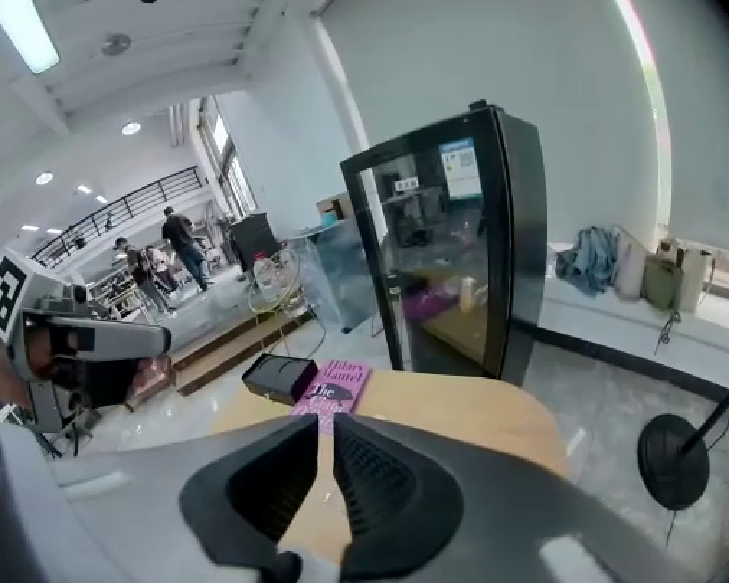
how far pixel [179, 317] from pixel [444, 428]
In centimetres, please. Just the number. 357.8
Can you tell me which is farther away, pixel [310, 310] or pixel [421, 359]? pixel [310, 310]
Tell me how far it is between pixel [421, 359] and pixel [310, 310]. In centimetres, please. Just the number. 144.5
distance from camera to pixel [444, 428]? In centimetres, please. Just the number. 44.3
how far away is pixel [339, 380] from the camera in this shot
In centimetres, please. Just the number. 61.6
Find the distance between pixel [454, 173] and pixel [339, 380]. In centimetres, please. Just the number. 59.6
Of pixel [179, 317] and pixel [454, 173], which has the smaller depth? pixel [454, 173]
